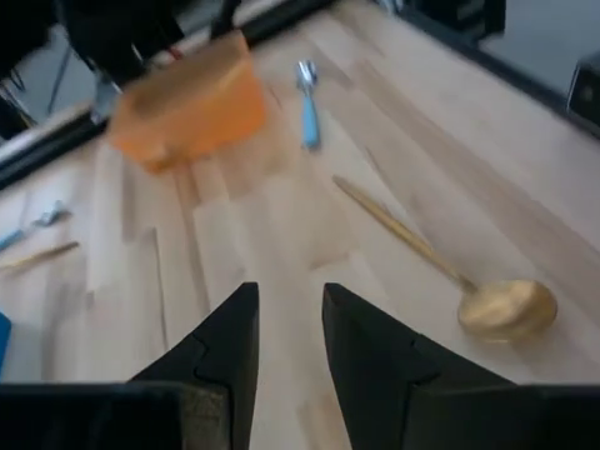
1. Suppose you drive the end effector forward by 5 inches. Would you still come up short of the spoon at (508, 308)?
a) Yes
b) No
b
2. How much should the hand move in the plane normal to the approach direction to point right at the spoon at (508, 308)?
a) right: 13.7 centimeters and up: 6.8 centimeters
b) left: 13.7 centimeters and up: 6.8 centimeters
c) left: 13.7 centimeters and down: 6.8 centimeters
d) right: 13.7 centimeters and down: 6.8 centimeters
d
